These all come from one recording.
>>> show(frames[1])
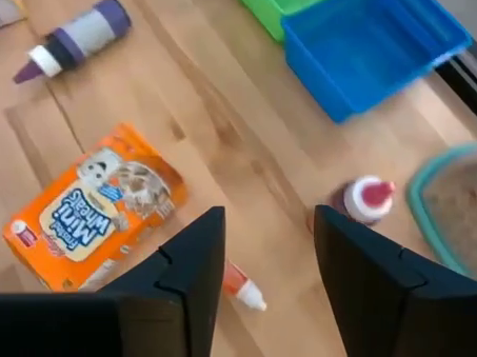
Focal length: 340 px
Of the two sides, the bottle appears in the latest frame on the left.
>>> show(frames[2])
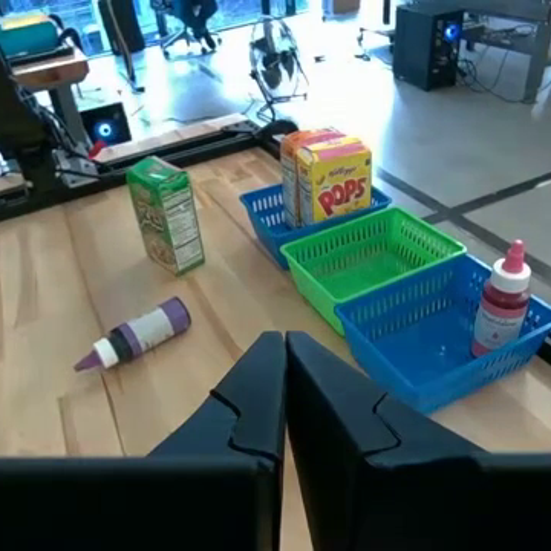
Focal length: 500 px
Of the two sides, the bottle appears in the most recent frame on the right.
